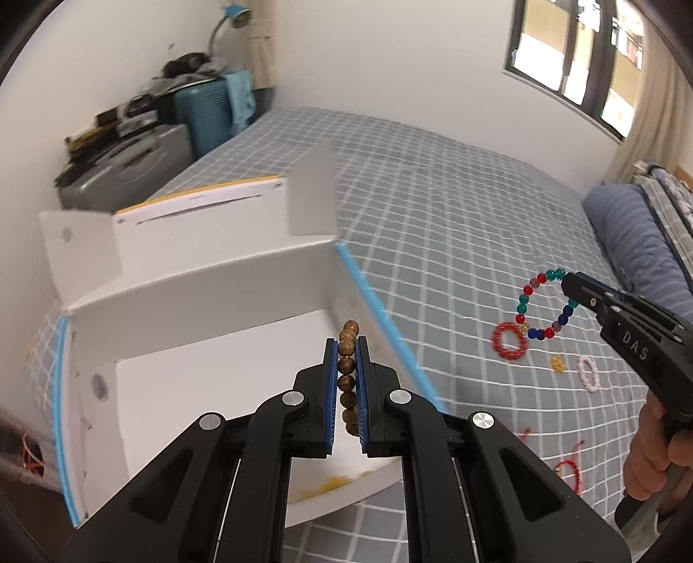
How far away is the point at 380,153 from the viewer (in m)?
0.805

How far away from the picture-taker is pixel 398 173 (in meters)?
0.740

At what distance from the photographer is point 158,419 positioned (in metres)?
0.226

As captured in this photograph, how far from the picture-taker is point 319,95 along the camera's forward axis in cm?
95.4

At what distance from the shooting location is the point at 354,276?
258 millimetres

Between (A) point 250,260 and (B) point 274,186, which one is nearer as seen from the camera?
(A) point 250,260

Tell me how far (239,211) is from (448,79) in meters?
0.970

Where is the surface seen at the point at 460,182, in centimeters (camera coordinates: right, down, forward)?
(37.5, -33.1, 75.8)

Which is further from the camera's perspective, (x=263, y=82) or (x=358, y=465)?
(x=263, y=82)

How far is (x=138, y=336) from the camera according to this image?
0.246 metres

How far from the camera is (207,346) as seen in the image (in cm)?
30.2

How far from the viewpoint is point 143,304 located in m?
0.222

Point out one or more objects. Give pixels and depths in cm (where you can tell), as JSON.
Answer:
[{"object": "blue striped pillow", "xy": [637, 243]}, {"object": "open white box", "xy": [204, 303], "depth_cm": 26.3}, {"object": "brown wooden bead bracelet", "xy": [349, 373]}]

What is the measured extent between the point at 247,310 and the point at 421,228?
1.349 feet

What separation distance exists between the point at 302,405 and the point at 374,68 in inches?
46.67

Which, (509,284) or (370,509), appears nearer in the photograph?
(370,509)

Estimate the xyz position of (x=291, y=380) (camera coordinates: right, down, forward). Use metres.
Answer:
(-0.062, 0.112, 0.292)

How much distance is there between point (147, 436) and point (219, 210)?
0.378 m
